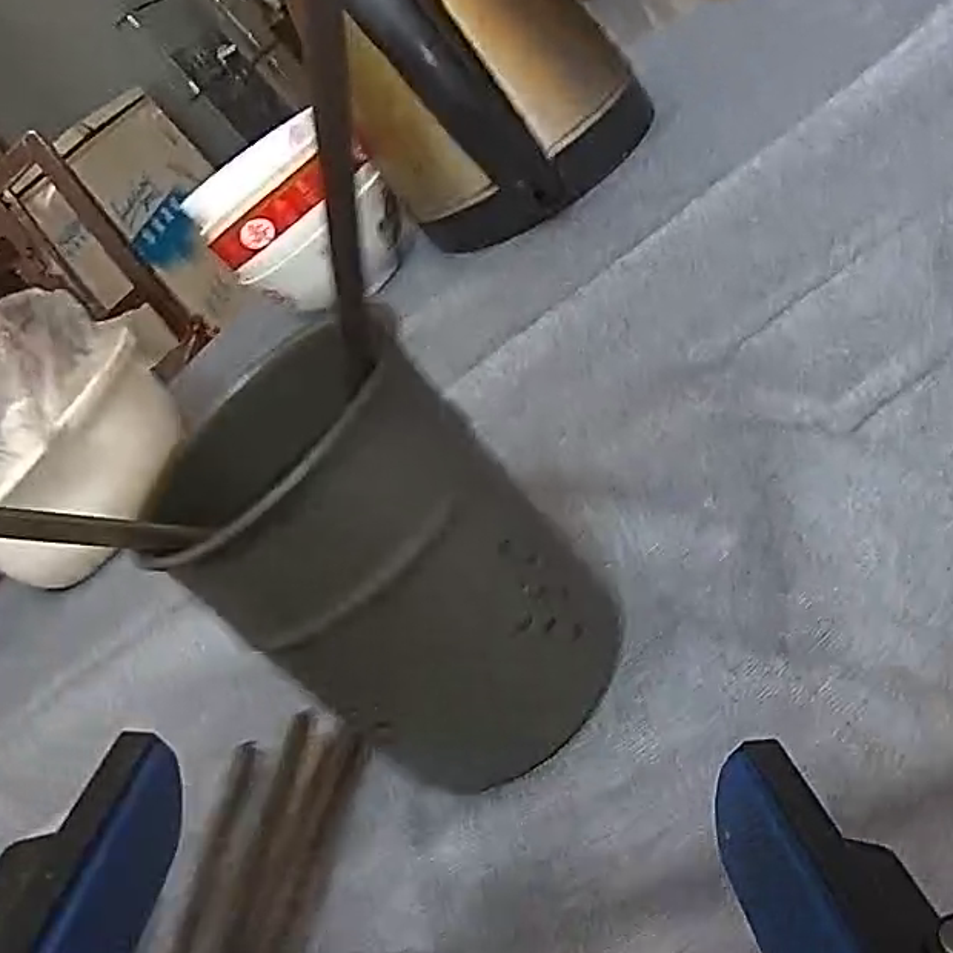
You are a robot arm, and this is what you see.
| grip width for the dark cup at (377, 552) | 6.7 centimeters |
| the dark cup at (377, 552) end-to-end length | 12.3 centimeters |
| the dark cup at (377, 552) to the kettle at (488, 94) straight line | 28.7 centimeters |
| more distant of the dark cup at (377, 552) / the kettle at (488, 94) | The kettle |
